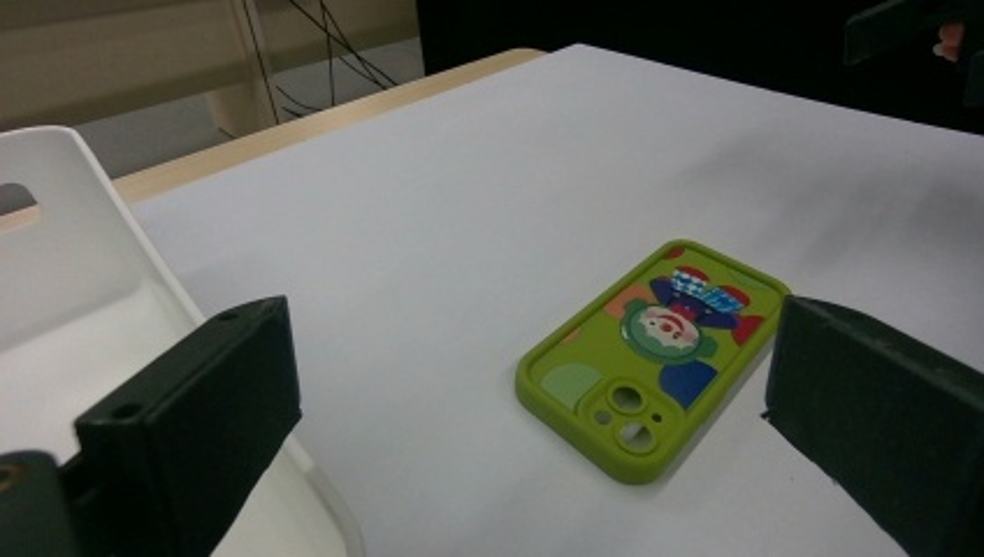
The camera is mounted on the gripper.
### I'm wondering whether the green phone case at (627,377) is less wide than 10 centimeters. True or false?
True.

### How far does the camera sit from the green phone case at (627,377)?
22.5 centimeters.

